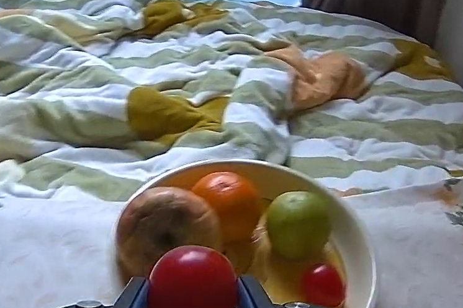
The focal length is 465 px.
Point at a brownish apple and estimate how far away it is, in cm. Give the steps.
Pixel: (163, 224)
Edges: (115, 244), (211, 209)
Size in the image = sqrt((211 - 115)**2 + (244 - 209)**2) = 102 px
Physical size ~ 6.6 cm
Distance from the camera = focal length * physical size / size in the image = 465 * 6.6 / 102 = 30.1 cm
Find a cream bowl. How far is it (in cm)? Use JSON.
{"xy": [363, 246], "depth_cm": 33.8}
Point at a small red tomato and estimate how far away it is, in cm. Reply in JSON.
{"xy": [323, 284], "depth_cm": 31.3}
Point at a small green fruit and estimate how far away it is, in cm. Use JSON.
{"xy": [299, 222], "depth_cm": 33.5}
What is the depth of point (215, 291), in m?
0.133
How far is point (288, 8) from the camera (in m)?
1.247
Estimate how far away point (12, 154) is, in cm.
70.5
